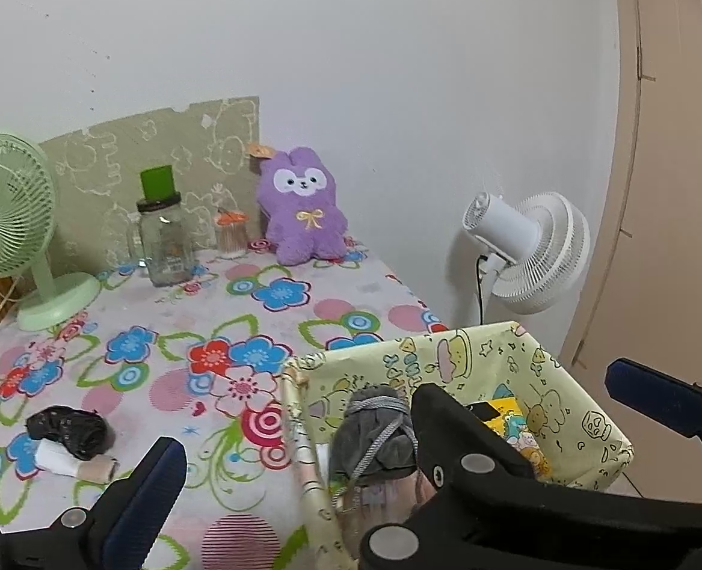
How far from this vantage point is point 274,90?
600 mm

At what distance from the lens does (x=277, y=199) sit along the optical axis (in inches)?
23.37

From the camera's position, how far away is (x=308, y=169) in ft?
2.042

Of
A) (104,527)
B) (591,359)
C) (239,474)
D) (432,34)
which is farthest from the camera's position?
(591,359)

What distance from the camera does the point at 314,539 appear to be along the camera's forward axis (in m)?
0.130

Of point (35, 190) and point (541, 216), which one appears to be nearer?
point (35, 190)

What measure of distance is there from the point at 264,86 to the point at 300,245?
0.309 metres

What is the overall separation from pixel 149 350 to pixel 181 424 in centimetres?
13.8

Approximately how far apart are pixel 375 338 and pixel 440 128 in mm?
546

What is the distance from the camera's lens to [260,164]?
2.074 ft

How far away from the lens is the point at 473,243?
919 millimetres

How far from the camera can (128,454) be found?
0.259 metres

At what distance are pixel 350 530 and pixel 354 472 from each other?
0.043m

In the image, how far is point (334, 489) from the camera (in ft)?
0.641

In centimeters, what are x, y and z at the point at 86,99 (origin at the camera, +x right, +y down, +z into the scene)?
(-44.5, -35.0, 46.8)

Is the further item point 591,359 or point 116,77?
point 591,359

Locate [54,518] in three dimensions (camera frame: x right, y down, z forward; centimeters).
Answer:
(-24.6, 18.4, 18.5)

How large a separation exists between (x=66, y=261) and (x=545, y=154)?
45.90 inches

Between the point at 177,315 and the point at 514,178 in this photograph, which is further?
the point at 514,178

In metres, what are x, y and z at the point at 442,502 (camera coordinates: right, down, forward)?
(0.018, 0.040, 0.059)

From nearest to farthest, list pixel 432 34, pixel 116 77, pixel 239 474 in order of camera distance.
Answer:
pixel 239 474, pixel 116 77, pixel 432 34

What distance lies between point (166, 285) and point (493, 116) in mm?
785

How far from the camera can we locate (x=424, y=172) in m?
0.781
